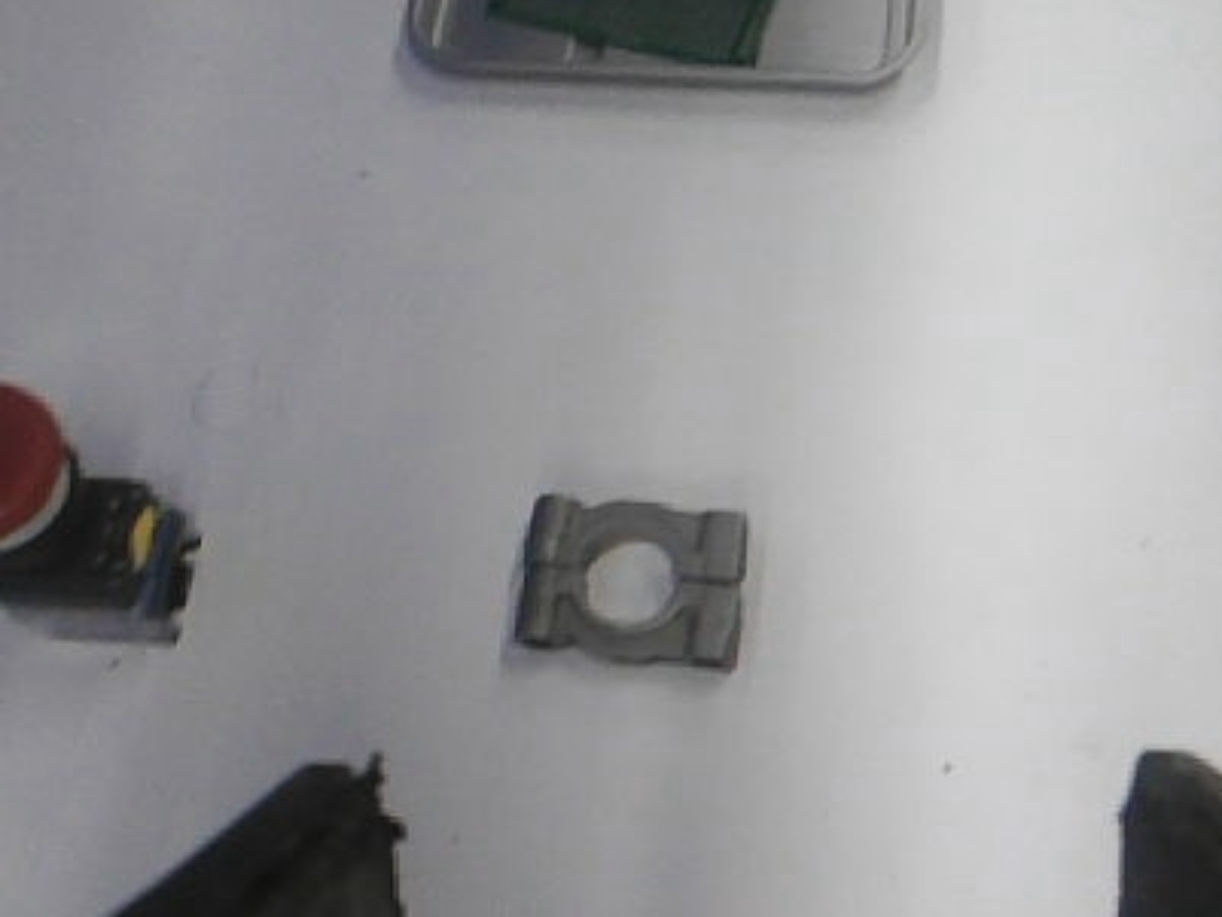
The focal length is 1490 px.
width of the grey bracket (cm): 5.2
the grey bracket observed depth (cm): 36.0
